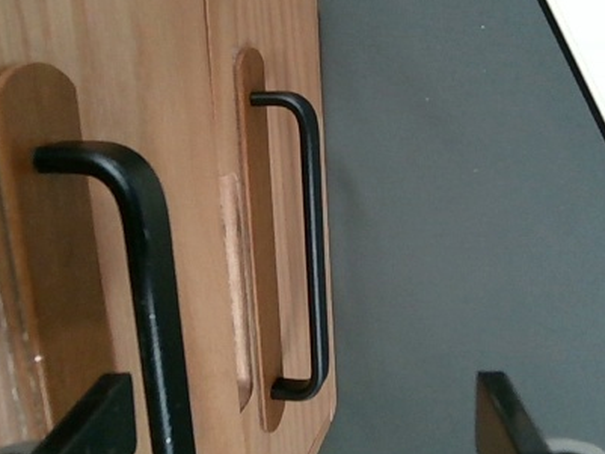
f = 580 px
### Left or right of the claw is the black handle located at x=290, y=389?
left

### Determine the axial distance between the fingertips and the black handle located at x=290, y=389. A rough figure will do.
0.16 m

